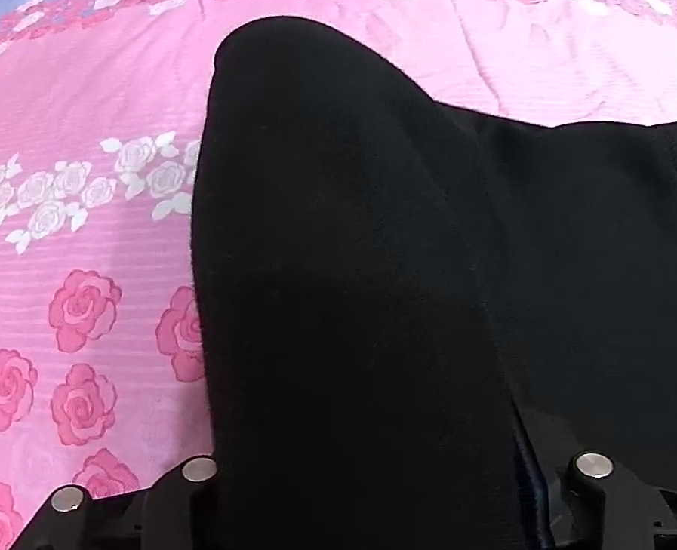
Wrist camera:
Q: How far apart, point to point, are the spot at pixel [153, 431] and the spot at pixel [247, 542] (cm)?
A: 9.8
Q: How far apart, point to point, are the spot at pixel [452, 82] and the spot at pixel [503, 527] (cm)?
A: 25.2
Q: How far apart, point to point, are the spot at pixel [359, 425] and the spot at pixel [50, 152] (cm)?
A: 25.3
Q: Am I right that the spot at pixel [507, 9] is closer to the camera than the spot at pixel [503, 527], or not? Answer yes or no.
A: no
